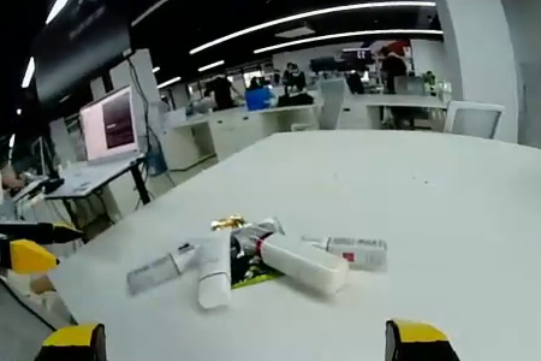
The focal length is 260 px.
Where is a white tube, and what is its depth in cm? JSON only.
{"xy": [215, 248], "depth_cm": 39.7}
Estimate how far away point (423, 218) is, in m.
0.368
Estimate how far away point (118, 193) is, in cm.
208.7
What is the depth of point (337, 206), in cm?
47.8
